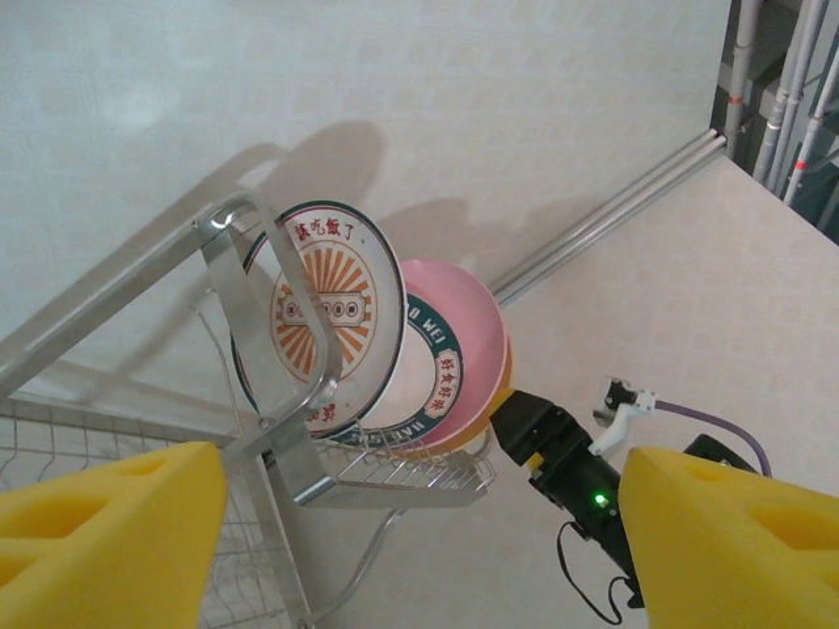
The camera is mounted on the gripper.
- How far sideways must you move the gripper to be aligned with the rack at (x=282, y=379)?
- left 9.9 centimetres
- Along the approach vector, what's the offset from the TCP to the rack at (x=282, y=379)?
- ~21.9 centimetres
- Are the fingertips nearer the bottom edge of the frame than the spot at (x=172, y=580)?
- no
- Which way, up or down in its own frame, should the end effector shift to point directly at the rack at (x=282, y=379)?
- down
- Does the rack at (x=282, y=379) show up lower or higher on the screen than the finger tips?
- higher
